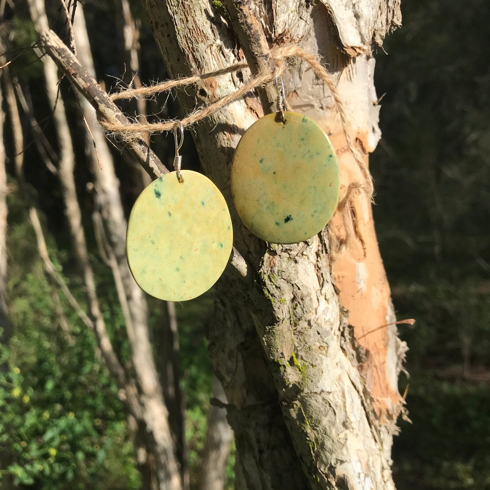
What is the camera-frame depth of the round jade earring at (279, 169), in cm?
19.2
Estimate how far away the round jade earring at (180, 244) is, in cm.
18.7
